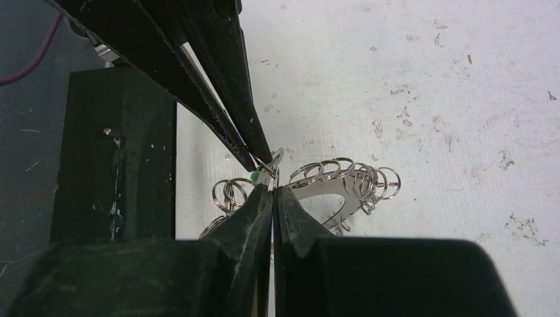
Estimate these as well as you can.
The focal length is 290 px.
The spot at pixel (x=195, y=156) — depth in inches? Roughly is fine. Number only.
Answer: 13
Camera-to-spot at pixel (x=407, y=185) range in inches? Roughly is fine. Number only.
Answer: 12
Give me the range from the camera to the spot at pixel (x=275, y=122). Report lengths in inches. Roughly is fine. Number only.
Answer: 13
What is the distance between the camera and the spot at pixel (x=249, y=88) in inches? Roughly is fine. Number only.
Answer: 5
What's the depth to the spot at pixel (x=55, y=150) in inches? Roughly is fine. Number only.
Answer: 13
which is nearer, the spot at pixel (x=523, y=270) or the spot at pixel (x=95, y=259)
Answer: spot at pixel (x=95, y=259)
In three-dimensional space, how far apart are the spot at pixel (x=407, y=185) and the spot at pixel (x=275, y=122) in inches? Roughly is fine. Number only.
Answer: 6
